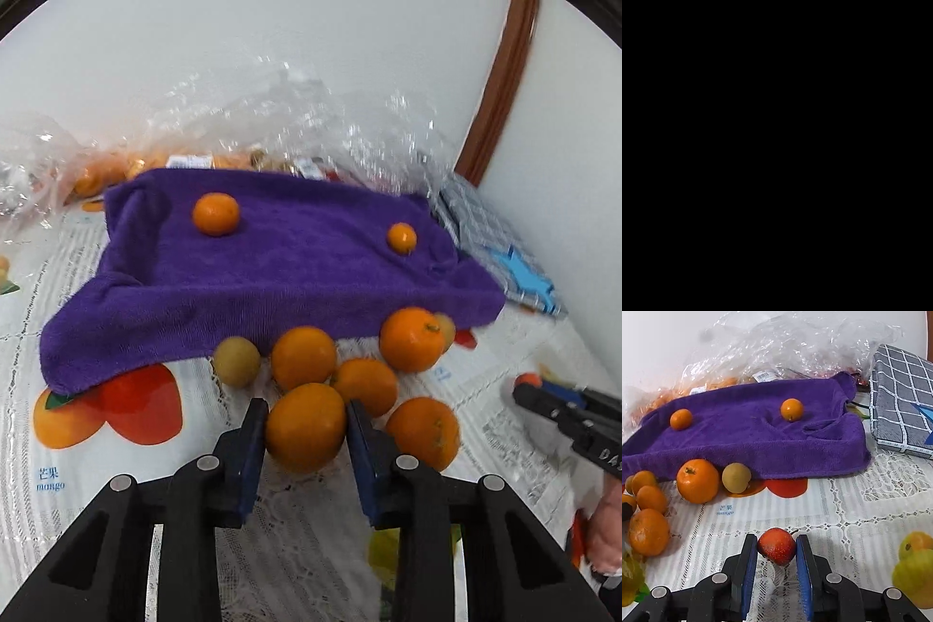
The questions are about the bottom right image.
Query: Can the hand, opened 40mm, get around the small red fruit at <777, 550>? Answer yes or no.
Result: Yes
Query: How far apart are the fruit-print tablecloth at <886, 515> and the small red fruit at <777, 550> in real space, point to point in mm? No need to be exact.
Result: 99
